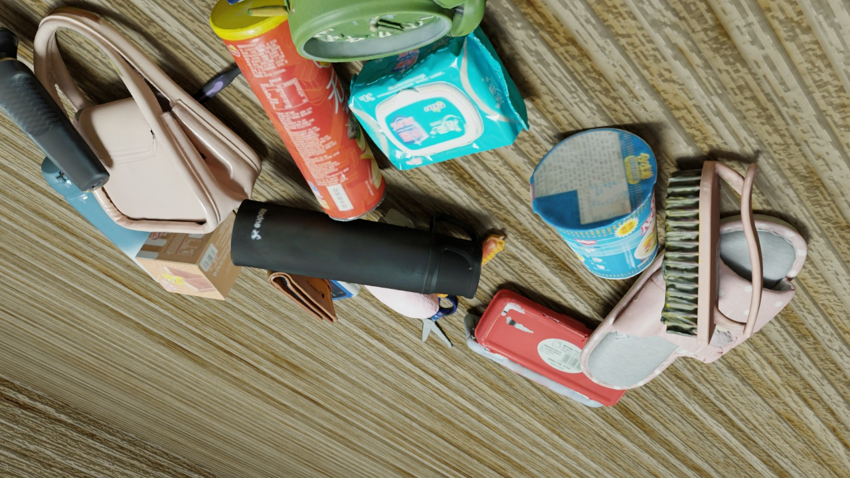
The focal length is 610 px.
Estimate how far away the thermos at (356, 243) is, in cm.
62.3
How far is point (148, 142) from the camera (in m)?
0.566
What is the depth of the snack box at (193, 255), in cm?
77.4
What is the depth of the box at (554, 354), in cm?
76.2
